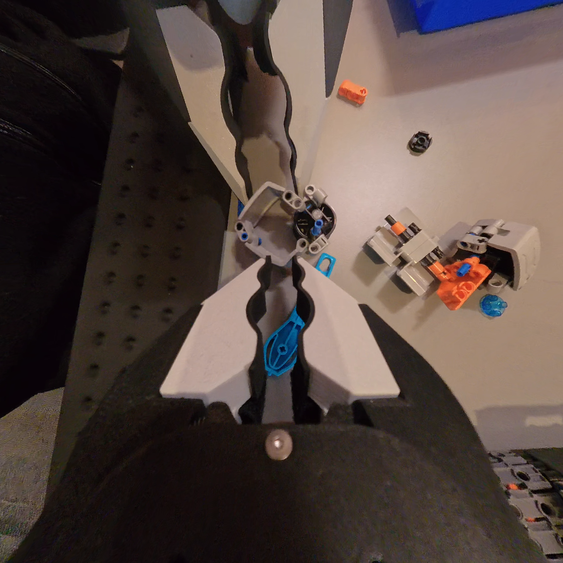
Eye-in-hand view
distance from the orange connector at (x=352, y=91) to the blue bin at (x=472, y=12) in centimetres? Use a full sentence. The direct distance between the orange connector at (x=352, y=91) and the blue bin at (x=472, y=12) works out to 11.6 cm.
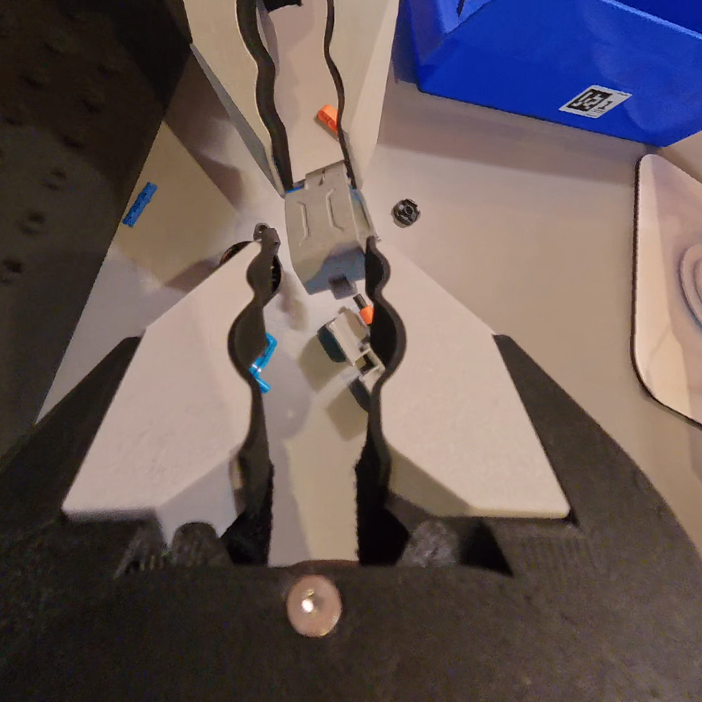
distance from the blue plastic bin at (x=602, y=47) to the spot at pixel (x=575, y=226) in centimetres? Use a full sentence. The direct distance between the blue plastic bin at (x=602, y=47) and the spot at pixel (x=575, y=226) works out to 11.8 cm.
